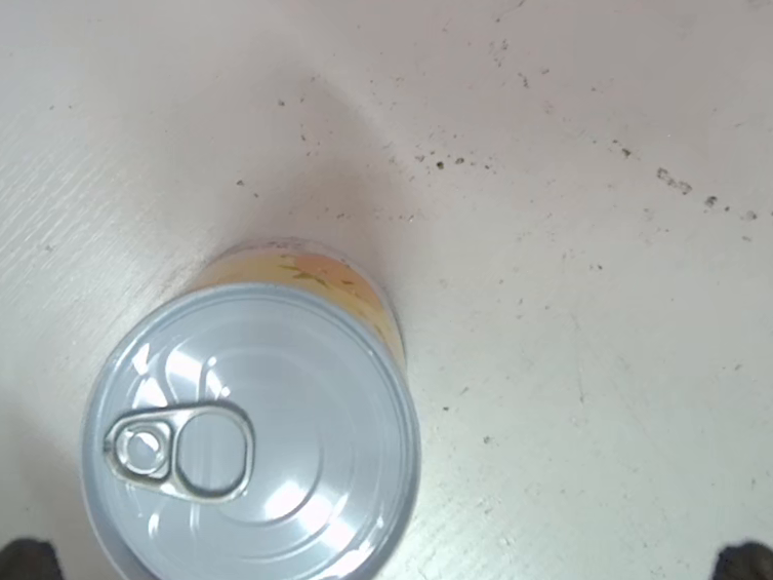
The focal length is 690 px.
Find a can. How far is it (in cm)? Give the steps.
Pixel: (253, 431)
Endpoints: (82, 472), (414, 406)
Apparent size = √((414 − 82)² + (472 − 406)²) = 338 px
Physical size ≈ 7.4 cm
Distance from the camera = focal length × physical size / apparent size = 690 × 7.4 / 338 = 15.1 cm
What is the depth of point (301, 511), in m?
0.15
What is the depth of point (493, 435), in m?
0.22
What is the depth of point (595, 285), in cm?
21.4
